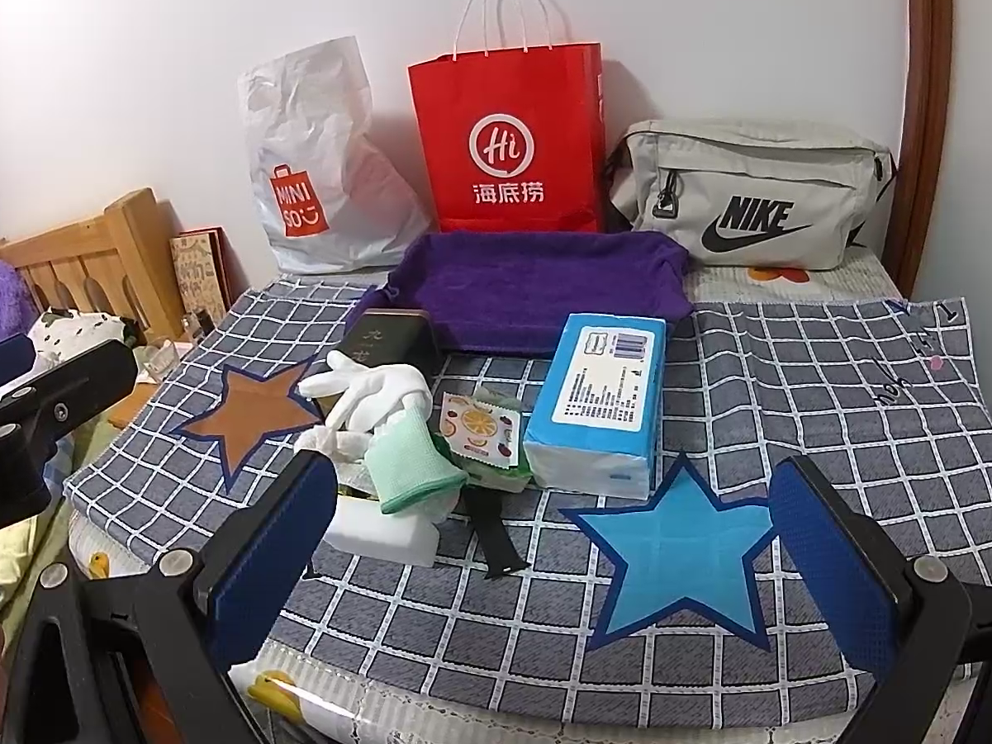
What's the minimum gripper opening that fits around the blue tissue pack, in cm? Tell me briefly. roughly 9.2 cm
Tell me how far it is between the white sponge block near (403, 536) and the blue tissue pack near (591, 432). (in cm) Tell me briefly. 14.7 cm or so.
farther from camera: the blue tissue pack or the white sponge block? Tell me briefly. The blue tissue pack sits farther back.
